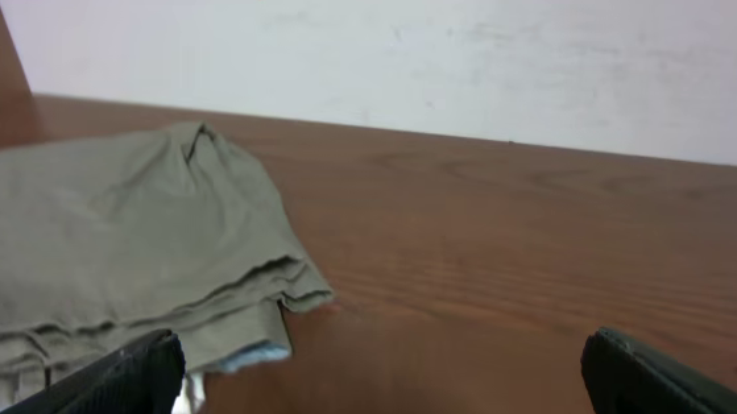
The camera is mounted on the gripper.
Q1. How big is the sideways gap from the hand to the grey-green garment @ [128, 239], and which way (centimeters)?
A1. left: 17.5

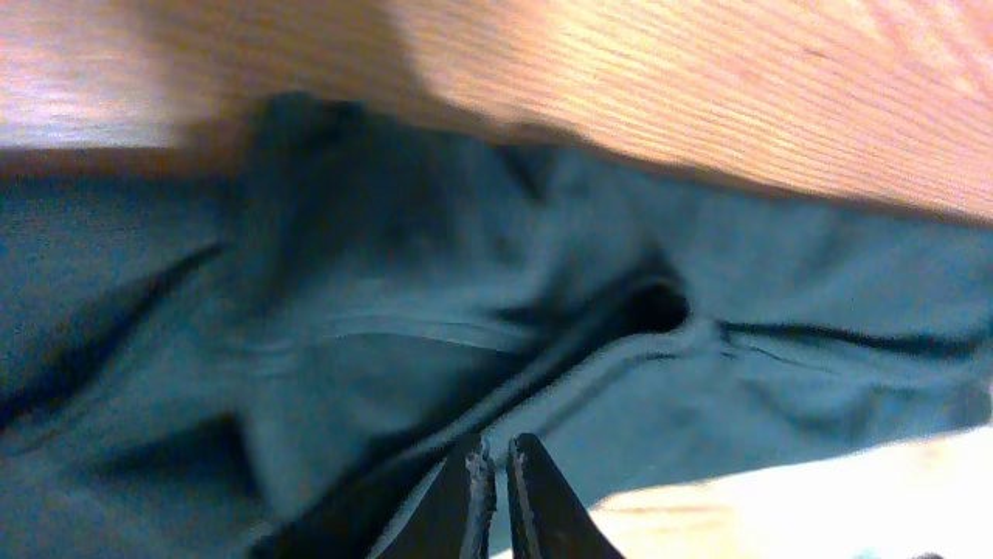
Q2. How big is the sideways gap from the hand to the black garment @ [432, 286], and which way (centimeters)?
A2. left: 2.0

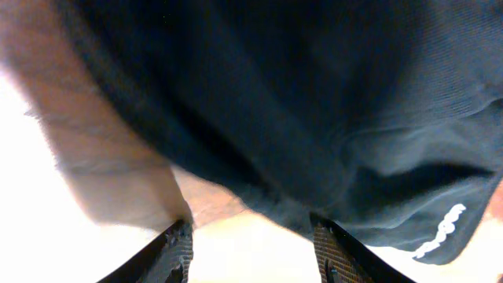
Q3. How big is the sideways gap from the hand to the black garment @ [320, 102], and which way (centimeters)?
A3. right: 2.4

